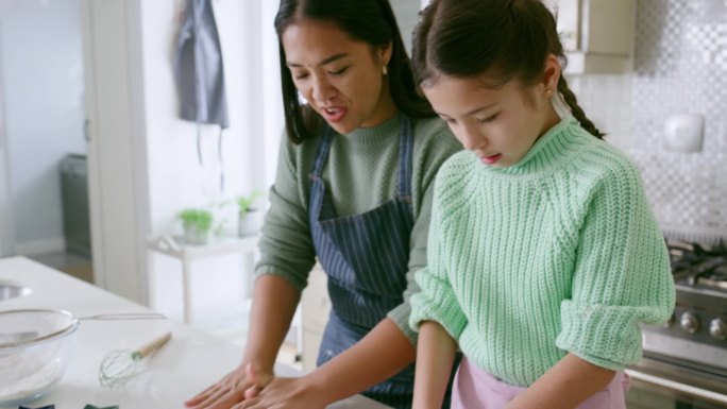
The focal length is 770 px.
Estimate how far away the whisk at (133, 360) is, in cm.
135.6
